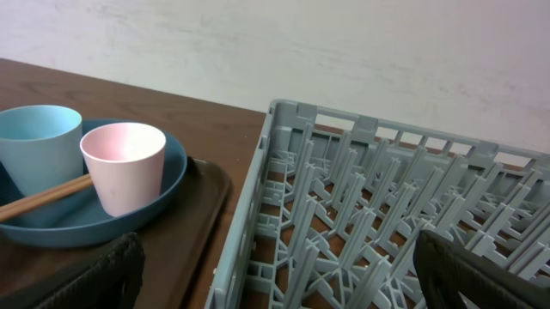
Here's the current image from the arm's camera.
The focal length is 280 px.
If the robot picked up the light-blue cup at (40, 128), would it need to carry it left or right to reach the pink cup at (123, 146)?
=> right
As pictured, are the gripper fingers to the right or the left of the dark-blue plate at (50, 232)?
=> right
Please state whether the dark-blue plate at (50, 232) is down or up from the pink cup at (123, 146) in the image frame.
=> down
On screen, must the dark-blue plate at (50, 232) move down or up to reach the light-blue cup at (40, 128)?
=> up
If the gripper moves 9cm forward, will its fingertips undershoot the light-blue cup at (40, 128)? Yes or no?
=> yes
